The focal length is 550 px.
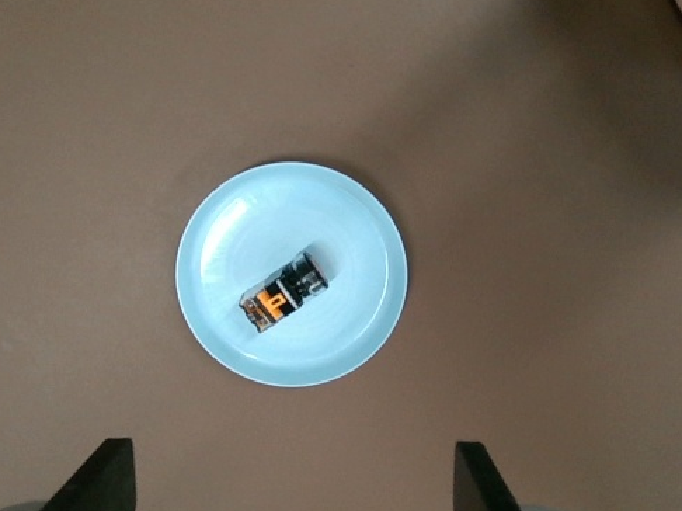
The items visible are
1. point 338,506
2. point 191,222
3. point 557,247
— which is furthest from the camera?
point 338,506

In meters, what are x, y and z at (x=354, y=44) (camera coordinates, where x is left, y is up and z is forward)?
(-0.010, 0.162, 0.418)

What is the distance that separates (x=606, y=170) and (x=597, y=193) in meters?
0.019

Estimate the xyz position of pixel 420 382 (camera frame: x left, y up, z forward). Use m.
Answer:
(-0.070, -0.112, 0.479)

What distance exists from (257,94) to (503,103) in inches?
7.60

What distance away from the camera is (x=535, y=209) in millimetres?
453

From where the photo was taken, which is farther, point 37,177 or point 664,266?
point 664,266

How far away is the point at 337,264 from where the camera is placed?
44.7cm

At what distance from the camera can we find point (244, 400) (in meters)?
0.473

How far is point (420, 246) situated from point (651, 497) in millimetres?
337

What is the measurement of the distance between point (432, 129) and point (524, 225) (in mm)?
111

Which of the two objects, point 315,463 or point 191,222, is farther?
point 315,463

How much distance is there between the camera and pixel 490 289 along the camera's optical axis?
1.525 feet

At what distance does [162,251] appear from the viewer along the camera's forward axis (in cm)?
44.2

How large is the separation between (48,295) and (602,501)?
1.758 feet

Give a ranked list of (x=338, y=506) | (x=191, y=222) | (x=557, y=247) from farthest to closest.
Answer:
(x=338, y=506) → (x=557, y=247) → (x=191, y=222)

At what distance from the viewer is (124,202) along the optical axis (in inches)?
17.03

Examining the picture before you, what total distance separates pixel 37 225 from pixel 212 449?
0.796 feet

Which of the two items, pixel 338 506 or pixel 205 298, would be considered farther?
pixel 338 506

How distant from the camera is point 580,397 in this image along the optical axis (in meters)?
0.490

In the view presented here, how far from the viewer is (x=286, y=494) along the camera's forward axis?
494 millimetres

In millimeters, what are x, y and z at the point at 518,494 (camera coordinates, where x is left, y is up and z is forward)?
(-166, -225, 507)

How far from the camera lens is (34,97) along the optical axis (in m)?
0.413
